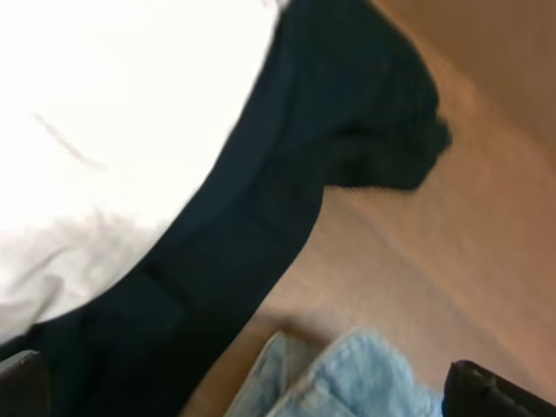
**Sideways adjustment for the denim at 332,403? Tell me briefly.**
My estimate is 5.2 cm to the right.

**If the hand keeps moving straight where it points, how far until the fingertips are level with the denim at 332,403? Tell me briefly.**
Still 11.5 cm.

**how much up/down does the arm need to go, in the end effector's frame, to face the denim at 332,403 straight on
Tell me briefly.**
14.0 cm down in the tool frame.

